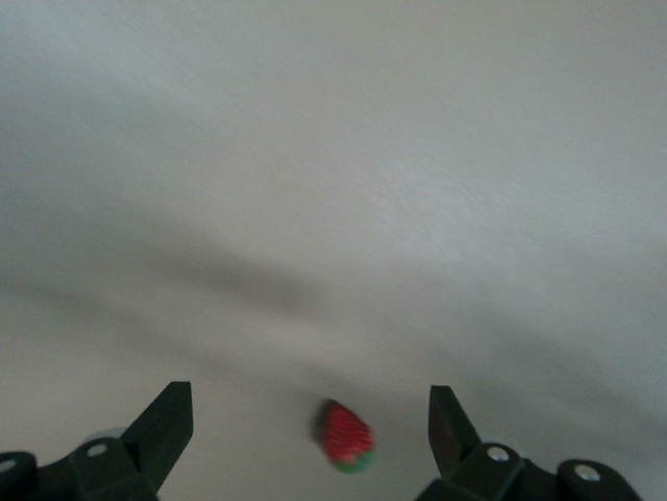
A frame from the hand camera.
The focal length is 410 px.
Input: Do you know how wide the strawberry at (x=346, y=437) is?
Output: Approximately 4.0 centimeters
